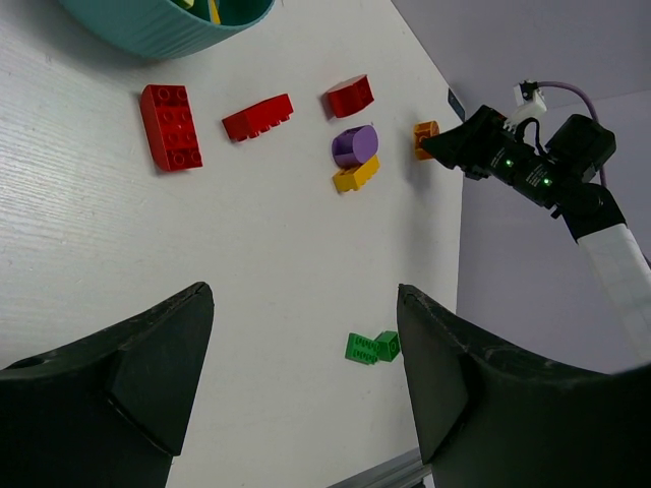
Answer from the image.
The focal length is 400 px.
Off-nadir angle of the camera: 53°
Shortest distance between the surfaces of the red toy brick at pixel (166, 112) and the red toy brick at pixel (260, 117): 47 mm
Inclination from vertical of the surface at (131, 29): 3°
